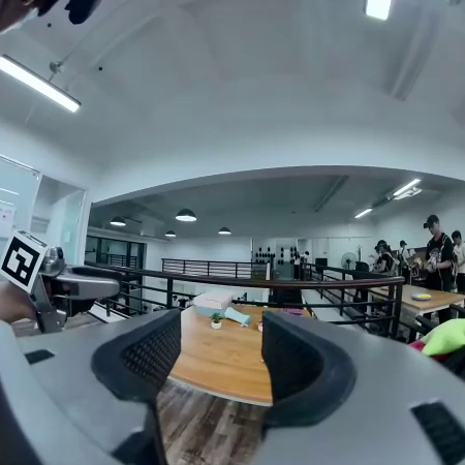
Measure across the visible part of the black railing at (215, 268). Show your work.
Real size ≈ 526.8 cm
Opposite edges: (162, 266), (265, 270)
Size in pixels = √((265 - 162)² + (270 - 266)²) = 103 px
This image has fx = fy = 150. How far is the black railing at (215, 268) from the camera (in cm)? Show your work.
Depth = focal length × real size / size in pixels = 150 × 526.8 / 103 = 767.2 cm
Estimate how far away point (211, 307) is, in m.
1.11
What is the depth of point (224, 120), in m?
1.82
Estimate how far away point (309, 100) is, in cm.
151.0
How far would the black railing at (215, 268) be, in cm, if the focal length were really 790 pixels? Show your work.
Depth = focal length × real size / size in pixels = 790 × 526.8 / 103 = 4040.5 cm
